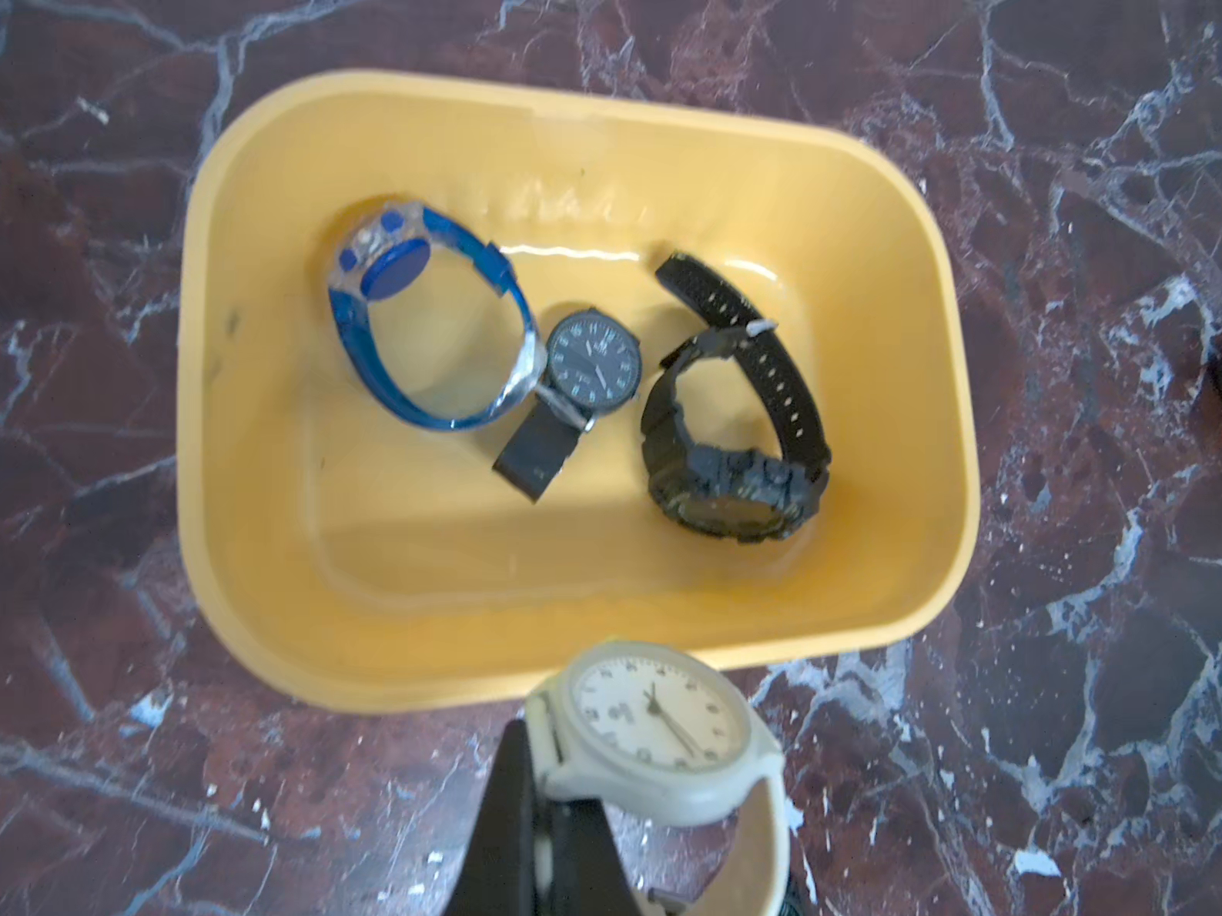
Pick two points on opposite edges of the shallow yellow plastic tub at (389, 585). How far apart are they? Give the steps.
True span: about 24.4 cm
Edge pixels: (179, 391), (967, 391)
Span in the image = 967 - 179 = 788 px
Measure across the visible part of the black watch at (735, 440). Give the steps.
True span: about 9.2 cm
Edge pixels: (726, 536), (749, 303)
Span in the image = sqrt((749 - 726)^2 + (536 - 303)^2) = 234 px
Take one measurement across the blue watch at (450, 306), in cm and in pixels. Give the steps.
True span: about 6.4 cm
Edge pixels: (349, 358), (514, 275)
Span in the image = sqrt((514 - 349)^2 + (358 - 275)^2) = 185 px
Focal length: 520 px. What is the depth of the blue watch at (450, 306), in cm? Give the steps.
Depth = focal length * true span / span in the image = 520 * 6.4 / 185 = 18.0 cm
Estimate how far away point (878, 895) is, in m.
0.225
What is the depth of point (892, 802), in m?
0.232
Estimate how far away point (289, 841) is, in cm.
17.9
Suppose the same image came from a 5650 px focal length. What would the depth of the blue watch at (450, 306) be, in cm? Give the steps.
Depth = focal length * true span / span in the image = 5650 * 6.4 / 185 = 195.5 cm
